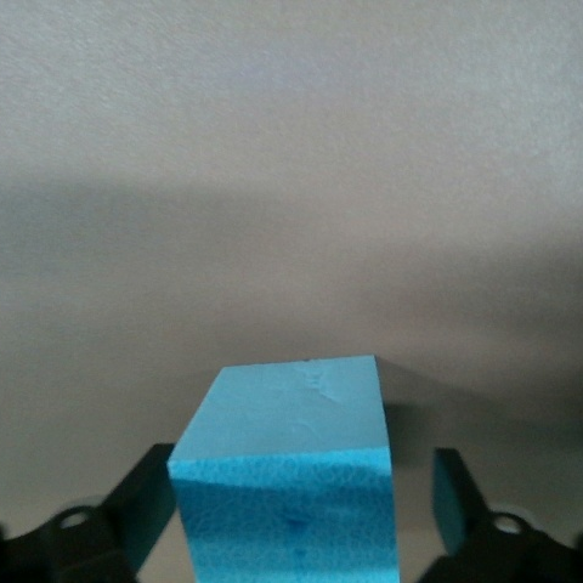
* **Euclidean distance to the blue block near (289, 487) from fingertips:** 5 cm
